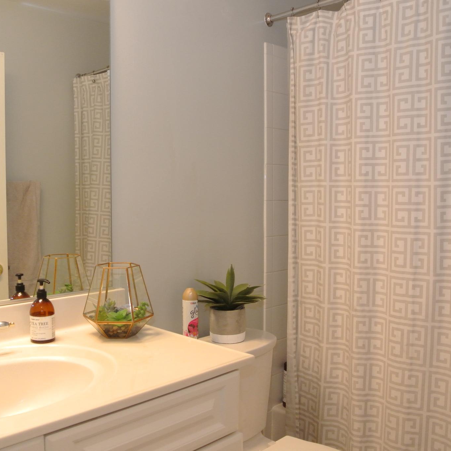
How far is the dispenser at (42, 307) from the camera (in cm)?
139.8
